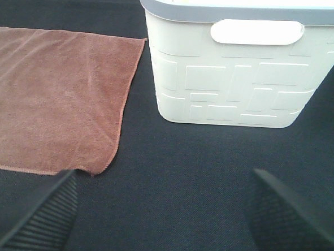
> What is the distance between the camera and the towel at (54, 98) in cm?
~46.8 cm.
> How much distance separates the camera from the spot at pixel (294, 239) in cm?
~8.5 cm.
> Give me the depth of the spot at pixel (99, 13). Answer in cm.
~62.2 cm.
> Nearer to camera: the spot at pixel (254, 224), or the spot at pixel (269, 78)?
The spot at pixel (254, 224).
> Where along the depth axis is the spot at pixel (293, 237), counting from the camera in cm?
~8.5 cm.
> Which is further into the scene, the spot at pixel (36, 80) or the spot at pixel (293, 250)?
The spot at pixel (36, 80).
